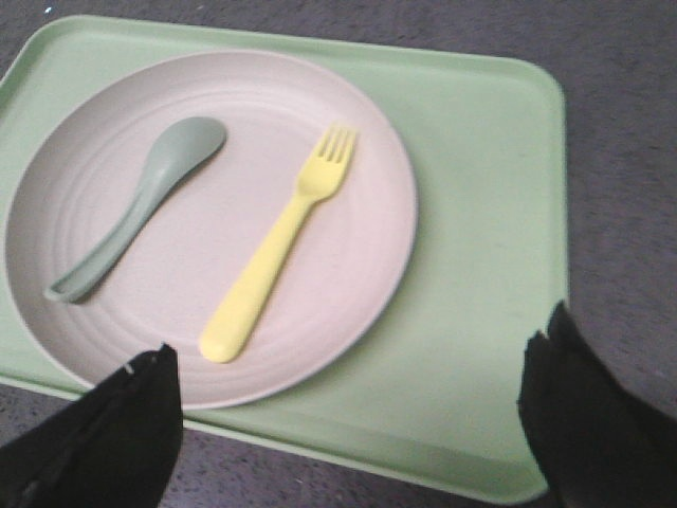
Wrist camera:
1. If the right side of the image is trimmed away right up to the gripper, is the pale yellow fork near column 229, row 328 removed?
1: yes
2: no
2: no
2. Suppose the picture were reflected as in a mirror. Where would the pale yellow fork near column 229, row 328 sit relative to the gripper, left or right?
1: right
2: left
1: right
